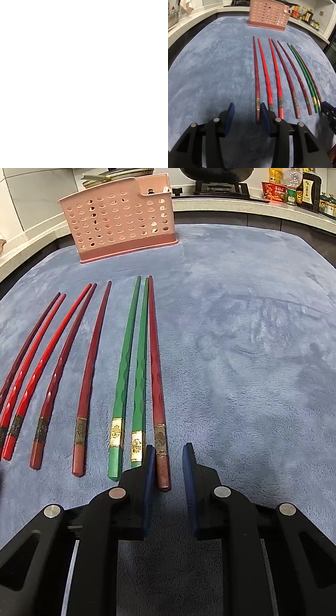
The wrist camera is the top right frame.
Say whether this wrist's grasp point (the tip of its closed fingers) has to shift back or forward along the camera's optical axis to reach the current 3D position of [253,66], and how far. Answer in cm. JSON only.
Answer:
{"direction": "forward", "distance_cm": 3.3}

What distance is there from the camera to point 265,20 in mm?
260

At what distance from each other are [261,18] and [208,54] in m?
0.266

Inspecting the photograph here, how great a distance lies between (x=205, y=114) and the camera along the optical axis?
0.106 metres

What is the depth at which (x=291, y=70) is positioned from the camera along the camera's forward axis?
0.574 feet

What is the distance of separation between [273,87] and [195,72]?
6.56 inches

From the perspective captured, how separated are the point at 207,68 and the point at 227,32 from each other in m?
0.173

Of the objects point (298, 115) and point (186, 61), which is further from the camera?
point (186, 61)

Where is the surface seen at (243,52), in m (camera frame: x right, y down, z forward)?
(-0.020, -0.075, 0.181)

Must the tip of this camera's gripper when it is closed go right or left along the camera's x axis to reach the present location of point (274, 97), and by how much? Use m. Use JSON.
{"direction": "right", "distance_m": 0.048}

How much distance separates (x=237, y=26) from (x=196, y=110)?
12.81 inches

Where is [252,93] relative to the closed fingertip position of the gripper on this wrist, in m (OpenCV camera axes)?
(0.009, -0.018, 0.004)

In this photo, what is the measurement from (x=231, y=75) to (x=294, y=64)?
0.543 feet

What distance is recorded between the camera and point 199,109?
0.107 metres

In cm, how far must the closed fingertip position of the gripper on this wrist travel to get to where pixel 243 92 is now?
2.1

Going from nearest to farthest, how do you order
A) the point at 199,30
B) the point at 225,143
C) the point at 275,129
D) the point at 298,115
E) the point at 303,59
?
the point at 275,129, the point at 225,143, the point at 298,115, the point at 303,59, the point at 199,30

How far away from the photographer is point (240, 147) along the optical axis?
90 mm

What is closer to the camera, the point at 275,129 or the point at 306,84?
the point at 275,129

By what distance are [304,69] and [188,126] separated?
0.983ft

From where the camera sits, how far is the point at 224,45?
18.9 centimetres

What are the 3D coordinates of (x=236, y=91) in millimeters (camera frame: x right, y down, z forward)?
(-26, 13, 133)

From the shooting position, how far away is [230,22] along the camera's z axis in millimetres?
295

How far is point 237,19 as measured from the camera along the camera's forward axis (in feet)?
1.059

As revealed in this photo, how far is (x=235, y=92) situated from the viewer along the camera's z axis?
13.2 centimetres

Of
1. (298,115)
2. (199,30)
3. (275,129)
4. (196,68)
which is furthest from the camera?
(199,30)

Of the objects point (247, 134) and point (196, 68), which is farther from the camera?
point (196, 68)

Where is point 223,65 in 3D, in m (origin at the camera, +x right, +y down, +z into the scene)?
(-0.059, -0.038, 0.155)
